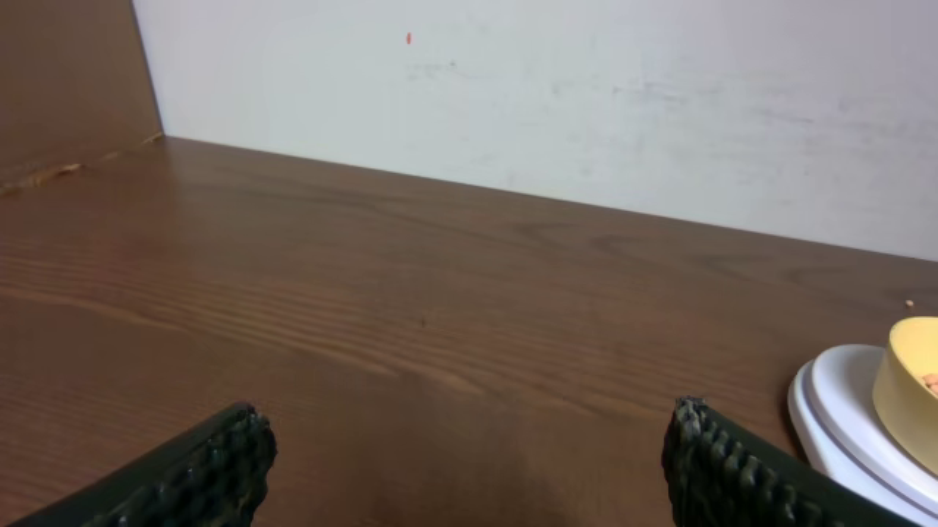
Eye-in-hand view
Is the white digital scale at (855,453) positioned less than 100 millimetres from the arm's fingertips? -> No
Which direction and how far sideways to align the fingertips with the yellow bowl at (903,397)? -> Right: 237 millimetres
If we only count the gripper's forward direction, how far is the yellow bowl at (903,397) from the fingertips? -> 130 millimetres
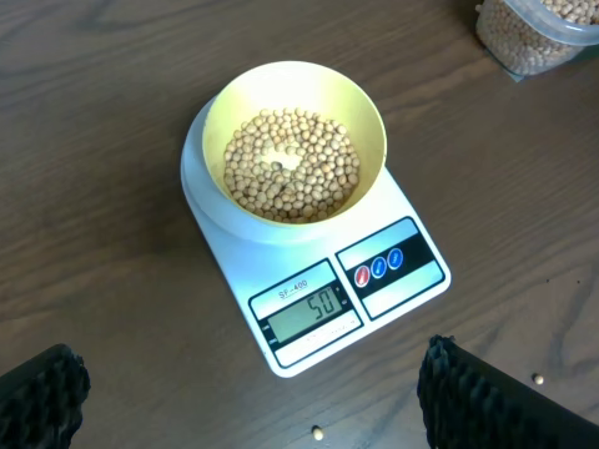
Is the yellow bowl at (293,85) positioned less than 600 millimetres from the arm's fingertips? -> Yes
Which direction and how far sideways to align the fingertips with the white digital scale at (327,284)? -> Right: 54 millimetres
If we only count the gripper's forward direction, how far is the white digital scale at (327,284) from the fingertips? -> 176 millimetres
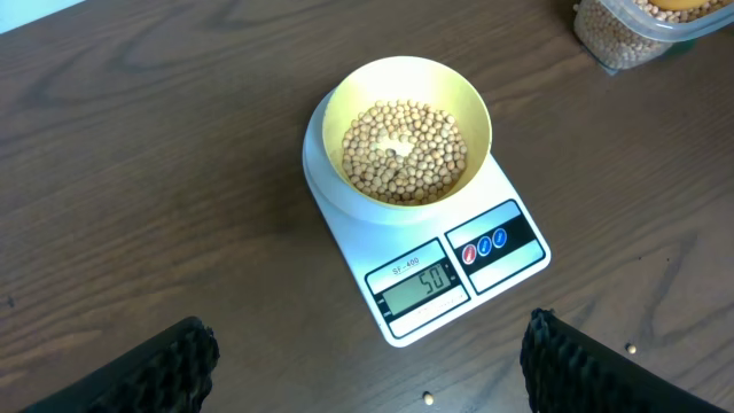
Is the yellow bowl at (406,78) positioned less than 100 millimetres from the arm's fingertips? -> No
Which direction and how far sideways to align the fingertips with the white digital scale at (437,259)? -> Right: 54 millimetres
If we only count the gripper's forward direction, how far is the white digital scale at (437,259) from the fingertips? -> 177 millimetres
